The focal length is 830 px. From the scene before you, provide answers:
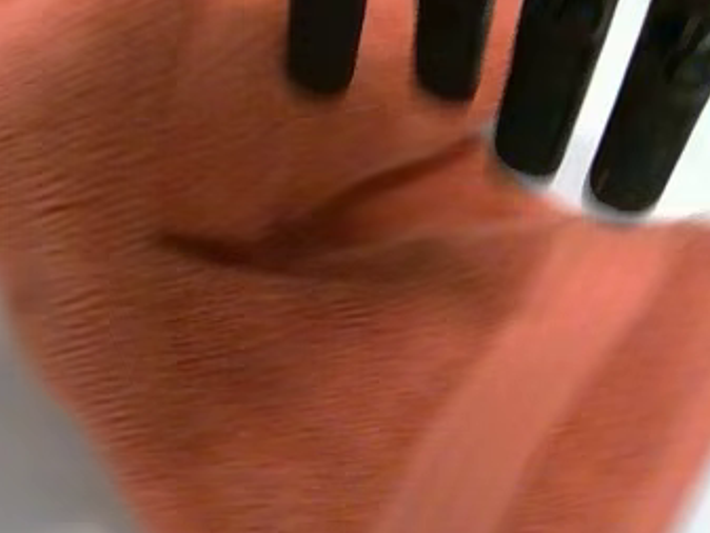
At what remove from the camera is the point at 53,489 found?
169mm

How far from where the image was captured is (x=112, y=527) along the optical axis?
0.567 ft

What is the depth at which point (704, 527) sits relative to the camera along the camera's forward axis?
292mm

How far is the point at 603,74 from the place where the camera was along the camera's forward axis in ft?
1.187
